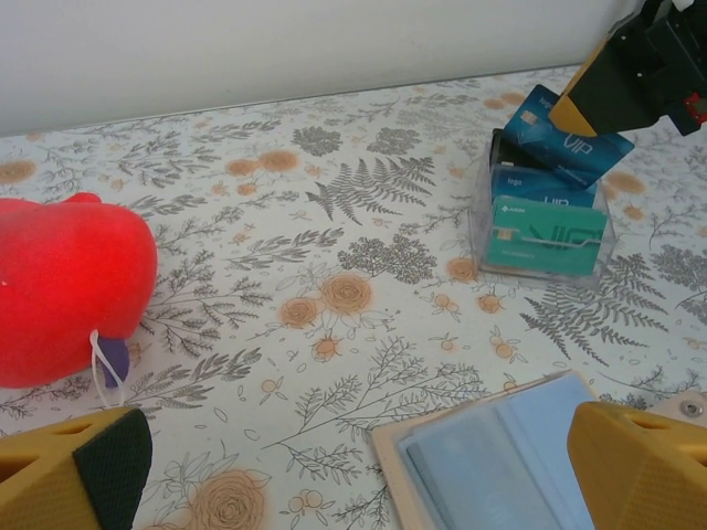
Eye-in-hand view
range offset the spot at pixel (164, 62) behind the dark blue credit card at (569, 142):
19.8 cm.
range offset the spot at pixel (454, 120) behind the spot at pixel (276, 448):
29.0 cm.
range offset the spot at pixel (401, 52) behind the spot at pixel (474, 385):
34.2 cm.
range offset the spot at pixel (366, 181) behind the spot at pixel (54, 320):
22.4 cm.
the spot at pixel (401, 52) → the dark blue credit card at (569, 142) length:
39.1 cm.
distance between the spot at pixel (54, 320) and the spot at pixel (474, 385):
26.2 cm.
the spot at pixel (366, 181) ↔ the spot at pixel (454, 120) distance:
18.3 cm.
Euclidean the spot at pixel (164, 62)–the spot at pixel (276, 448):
49.0 cm.
